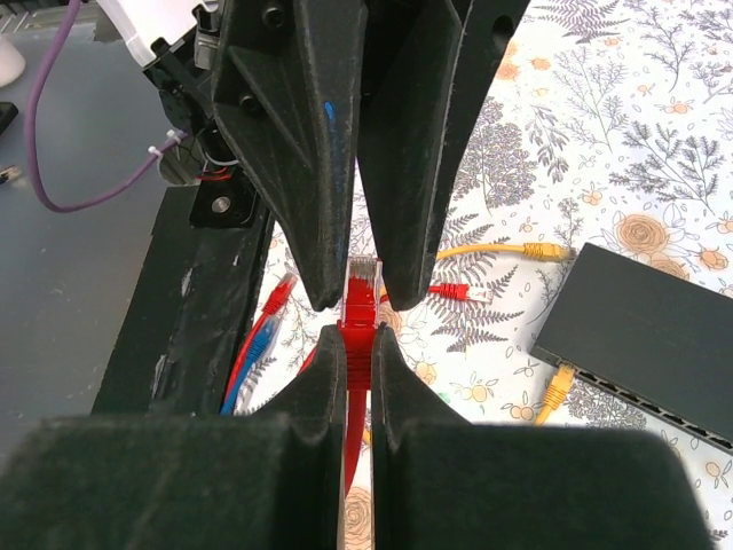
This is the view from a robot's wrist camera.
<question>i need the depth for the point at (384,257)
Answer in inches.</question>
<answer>5.6</answer>
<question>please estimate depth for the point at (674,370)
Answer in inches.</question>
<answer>12.0</answer>
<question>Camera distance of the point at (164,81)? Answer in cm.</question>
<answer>38.1</answer>
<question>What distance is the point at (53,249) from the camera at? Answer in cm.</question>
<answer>48.8</answer>
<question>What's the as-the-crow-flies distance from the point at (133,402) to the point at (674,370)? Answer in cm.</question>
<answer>42.2</answer>
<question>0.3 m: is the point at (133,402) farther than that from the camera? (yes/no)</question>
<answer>Yes.</answer>
